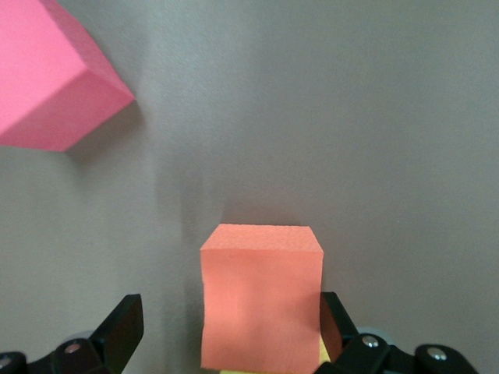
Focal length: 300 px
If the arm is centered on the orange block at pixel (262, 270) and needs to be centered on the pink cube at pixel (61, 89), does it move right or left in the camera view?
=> left
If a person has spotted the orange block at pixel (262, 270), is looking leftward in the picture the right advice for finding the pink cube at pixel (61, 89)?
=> yes
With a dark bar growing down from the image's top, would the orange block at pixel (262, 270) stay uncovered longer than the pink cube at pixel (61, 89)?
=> yes
